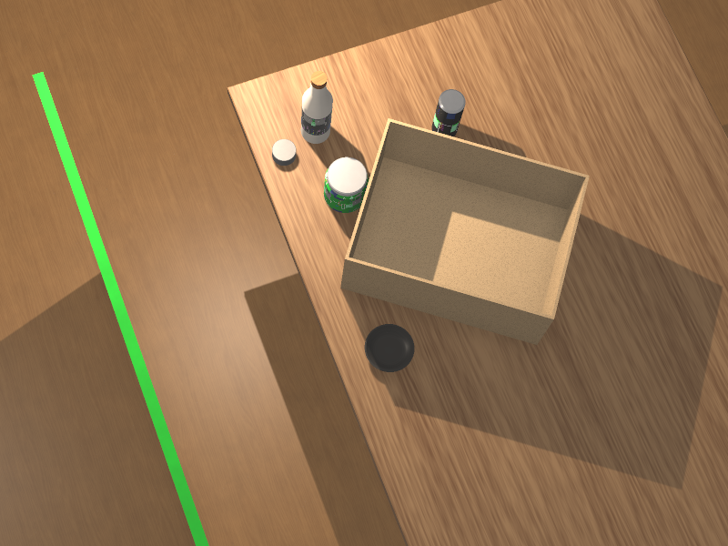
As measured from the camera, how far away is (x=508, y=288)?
2.643 meters

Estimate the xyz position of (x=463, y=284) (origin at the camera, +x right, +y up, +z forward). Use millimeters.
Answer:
(197, -22, 2640)

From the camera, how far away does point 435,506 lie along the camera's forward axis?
2.497 metres

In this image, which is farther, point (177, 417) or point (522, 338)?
point (177, 417)

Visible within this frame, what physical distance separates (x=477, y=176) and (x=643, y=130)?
1.256 feet

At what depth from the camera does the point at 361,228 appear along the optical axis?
104.93 inches

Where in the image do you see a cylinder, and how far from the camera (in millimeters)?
(284, 152), 2685 millimeters

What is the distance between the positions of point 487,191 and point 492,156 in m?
0.146

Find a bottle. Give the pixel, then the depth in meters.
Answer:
(317, 110), 2.585 meters

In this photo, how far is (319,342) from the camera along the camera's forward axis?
3435 millimetres

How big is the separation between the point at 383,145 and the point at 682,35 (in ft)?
5.127

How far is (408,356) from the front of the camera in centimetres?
257.7

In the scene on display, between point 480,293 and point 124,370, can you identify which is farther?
point 124,370

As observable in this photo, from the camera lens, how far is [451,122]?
2658mm

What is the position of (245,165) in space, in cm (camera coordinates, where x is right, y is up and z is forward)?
(-31.8, 28.9, 358.3)

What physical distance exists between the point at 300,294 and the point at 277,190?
2.692ft

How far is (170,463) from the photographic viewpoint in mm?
2223

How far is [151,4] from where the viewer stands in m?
3.723

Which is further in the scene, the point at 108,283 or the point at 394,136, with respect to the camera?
the point at 394,136
